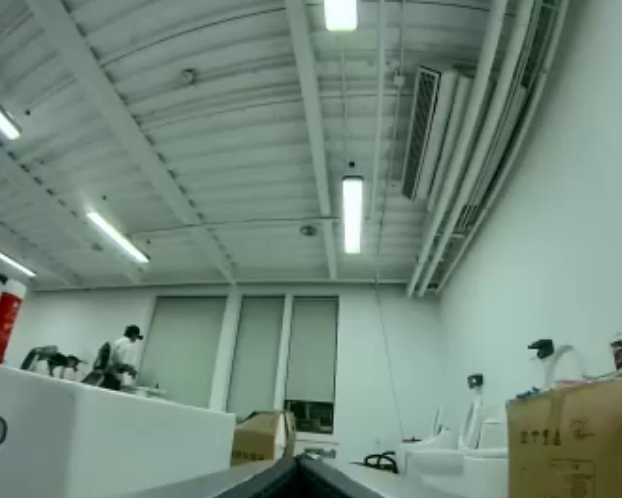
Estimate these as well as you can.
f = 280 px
[request] Give the range difference of pixel x=308, y=298 relative to pixel x=381, y=178. Reply in plain English.
[reply] Something like 4.6ft.
[request] How much distance separates the camera from pixel x=255, y=355? Reply in plain English.
[reply] I'd say 12.7ft.
[request] What's the 3D distance pixel x=247, y=285 to pixel x=74, y=142? Reply in plain English.
[reply] Roughly 9.9ft.
[request] farther from camera: pixel x=343, y=104 than pixel x=330, y=282?
[reply] No
[request] For this image, determine the depth of pixel x=74, y=142. Reply in plain English.
[reply] Estimated at 8.0ft.
[request] Under 6ft from the camera, pixel x=247, y=285?
[reply] No
[request] Tell me the distance between pixel x=255, y=355 and pixel x=343, y=104. Reply in plain English.
[reply] 10.9ft or so.
